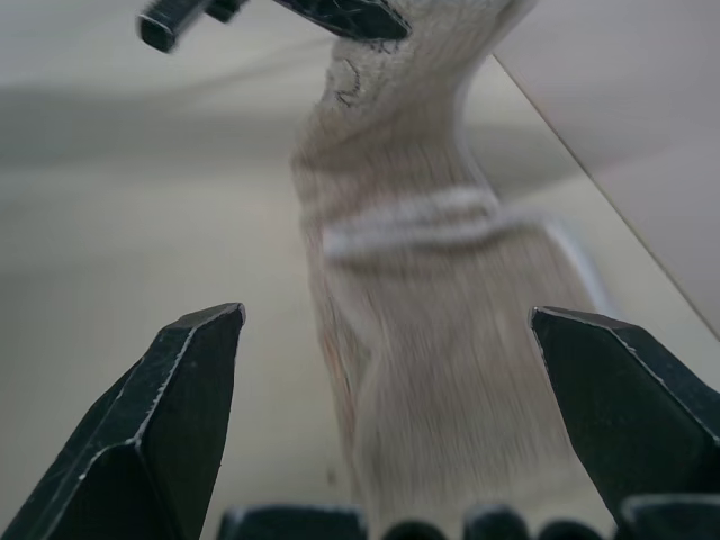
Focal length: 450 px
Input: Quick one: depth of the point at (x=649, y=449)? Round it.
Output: ~7 cm
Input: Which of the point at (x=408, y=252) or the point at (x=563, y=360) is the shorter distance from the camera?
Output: the point at (x=563, y=360)
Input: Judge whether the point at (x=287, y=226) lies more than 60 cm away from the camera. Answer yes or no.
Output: no
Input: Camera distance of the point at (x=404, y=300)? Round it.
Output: ~22 cm
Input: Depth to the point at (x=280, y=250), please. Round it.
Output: ~23 cm
